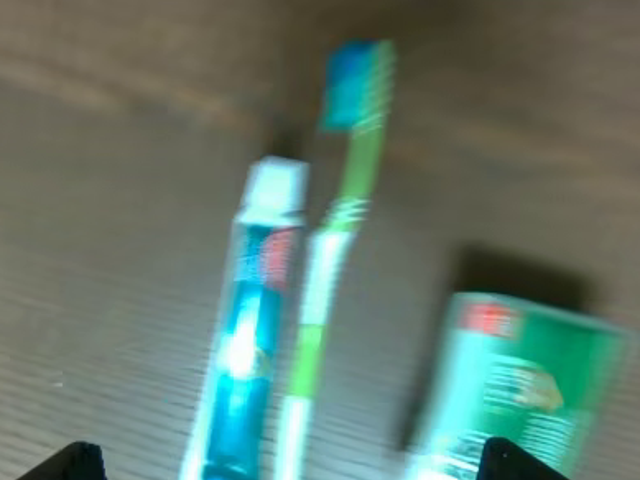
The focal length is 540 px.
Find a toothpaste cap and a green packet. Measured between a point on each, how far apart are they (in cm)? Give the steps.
Toothpaste cap: pixel (275, 193), depth ~ 19.0 cm
Green packet: pixel (530, 360), depth ~ 18.2 cm
Gap in the image plane ~ 10.5 cm
Depth gap = 19.0 - 18.2 = 0.8 cm
Distance = sqrt(gap in the image plane**2 + depth gap**2) = sqrt(10.5**2 + 0.8**2) = 10.5 cm
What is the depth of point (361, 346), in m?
0.215
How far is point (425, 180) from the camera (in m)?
0.201
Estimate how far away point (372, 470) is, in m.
0.224
